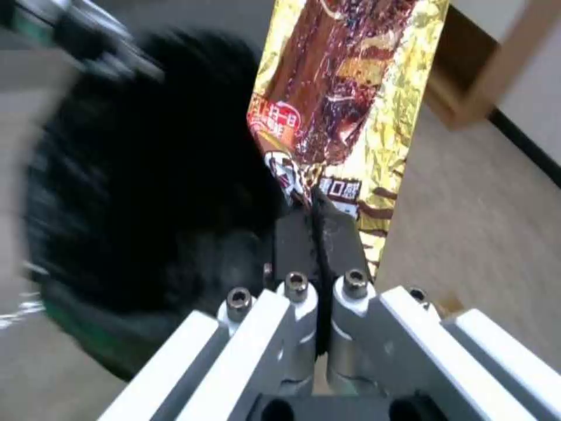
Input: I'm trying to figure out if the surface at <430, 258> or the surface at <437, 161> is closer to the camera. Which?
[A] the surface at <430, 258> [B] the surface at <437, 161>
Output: [A]
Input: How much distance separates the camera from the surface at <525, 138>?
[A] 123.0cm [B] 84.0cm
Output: [A]
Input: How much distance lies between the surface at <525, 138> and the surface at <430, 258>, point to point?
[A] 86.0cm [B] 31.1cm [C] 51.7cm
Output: [A]
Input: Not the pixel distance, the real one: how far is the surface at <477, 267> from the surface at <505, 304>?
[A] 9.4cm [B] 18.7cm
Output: [A]
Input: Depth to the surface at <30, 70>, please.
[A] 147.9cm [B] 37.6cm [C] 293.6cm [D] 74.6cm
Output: [D]
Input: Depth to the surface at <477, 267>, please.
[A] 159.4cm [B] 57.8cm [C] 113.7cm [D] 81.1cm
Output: [D]
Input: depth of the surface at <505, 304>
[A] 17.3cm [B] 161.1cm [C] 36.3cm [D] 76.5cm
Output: [D]
